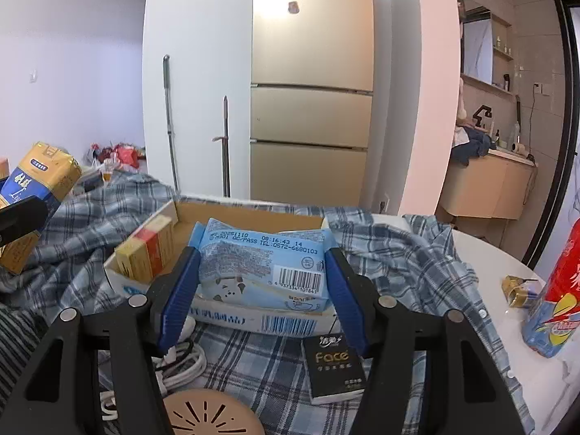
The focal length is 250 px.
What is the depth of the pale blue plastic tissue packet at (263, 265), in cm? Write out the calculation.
True span ≈ 5.7 cm
Edge pixels: (201, 259), (324, 271)
Span in pixels = √((324 − 201)² + (271 − 259)²) = 124 px
Depth = focal length × true span ÷ span in pixels = 250 × 5.7 ÷ 124 = 11.5 cm
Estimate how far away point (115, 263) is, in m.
0.235
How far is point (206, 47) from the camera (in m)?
1.419
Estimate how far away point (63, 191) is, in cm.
12.1
